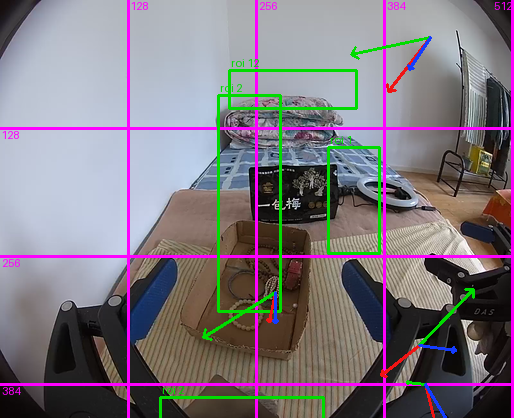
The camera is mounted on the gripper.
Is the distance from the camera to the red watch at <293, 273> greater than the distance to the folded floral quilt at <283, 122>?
Nope.

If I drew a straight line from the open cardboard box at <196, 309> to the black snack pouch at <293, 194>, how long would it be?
14.2 inches.

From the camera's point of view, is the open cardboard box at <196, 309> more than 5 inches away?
Yep.

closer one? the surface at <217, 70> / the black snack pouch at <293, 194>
The black snack pouch at <293, 194>.

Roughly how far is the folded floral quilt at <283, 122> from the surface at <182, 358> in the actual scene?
47.9 inches.

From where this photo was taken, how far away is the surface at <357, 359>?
8.1 inches.

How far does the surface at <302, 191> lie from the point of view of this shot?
20.1 inches.

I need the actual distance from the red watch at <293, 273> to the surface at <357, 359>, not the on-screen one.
7.5 inches.

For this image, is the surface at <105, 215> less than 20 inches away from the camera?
Yep.

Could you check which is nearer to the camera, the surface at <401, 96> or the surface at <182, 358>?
The surface at <182, 358>.

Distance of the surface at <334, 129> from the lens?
44.7 inches.

